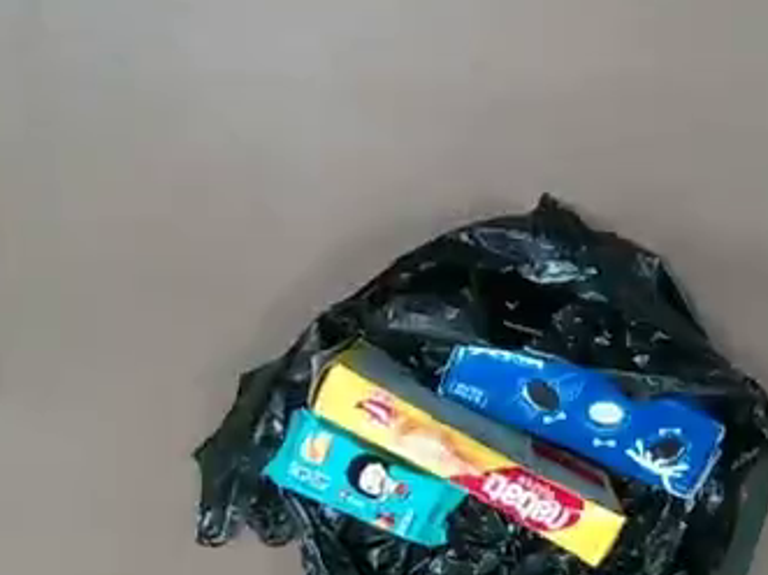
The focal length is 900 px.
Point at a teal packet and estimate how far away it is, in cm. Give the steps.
Position in the image: (323, 464)
Opposite edges: (283, 443), (443, 523)
Size in pixels = √((443 - 283)² + (523 - 443)²) = 179 px
True size ≈ 11.9 cm
Depth = focal length · true size / size in pixels = 900 · 11.9 / 179 = 59.8 cm
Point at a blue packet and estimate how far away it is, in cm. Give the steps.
Position in the image: (662, 441)
Opposite edges: (450, 355), (713, 462)
Size in pixels = √((713 - 450)² + (462 - 355)²) = 284 px
True size ≈ 17.7 cm
Depth = focal length · true size / size in pixels = 900 · 17.7 / 284 = 56.1 cm
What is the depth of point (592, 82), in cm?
56.7
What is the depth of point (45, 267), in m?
0.60
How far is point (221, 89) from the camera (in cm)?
57.2
